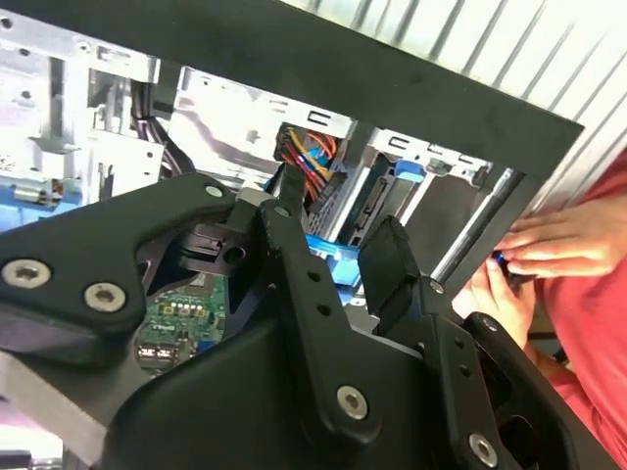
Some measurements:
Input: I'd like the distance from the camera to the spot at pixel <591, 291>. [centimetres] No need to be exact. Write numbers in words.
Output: fifty-eight centimetres
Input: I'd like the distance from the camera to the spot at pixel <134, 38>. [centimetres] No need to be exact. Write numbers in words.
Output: fifteen centimetres
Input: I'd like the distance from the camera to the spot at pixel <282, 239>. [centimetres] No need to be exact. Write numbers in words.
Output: ten centimetres
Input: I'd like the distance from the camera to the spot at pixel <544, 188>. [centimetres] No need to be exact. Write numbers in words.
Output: forty-nine centimetres
